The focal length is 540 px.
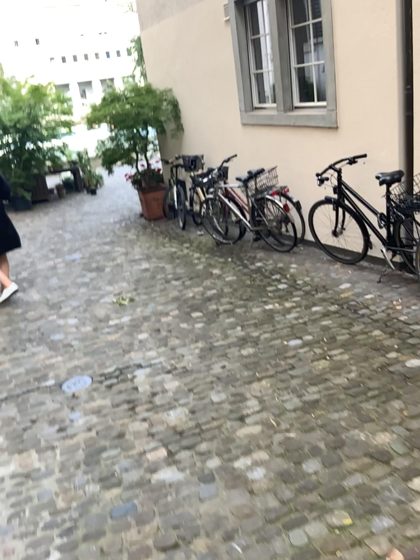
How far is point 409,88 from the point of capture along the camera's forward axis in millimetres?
4043

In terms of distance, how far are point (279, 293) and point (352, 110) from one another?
5.86 ft

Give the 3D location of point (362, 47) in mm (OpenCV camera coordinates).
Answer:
(1277, -1951, 4442)

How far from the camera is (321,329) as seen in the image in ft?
12.3

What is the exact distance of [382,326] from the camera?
145 inches

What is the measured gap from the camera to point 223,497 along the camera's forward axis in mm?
2254

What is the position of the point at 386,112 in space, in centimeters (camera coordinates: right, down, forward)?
(146, -137, 437)

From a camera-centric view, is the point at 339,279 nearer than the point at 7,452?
No

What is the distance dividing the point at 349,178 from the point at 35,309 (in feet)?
10.3

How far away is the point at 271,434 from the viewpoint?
2.62 meters

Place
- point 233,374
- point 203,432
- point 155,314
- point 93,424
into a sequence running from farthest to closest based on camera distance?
point 155,314, point 233,374, point 93,424, point 203,432

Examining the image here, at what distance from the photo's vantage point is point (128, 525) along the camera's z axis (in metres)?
2.18

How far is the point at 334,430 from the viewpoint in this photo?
2.59m

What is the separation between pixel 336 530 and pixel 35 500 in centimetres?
129

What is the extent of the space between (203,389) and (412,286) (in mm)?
2107

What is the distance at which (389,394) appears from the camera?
9.21 ft

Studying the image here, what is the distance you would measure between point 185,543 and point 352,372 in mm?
1456

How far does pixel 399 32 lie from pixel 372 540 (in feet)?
11.8

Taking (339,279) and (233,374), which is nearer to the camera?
(233,374)

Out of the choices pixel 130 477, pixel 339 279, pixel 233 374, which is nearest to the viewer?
pixel 130 477

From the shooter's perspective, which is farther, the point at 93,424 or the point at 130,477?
the point at 93,424

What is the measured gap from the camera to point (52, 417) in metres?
3.06

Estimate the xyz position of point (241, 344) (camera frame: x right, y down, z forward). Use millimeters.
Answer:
(214, 437, 3683)
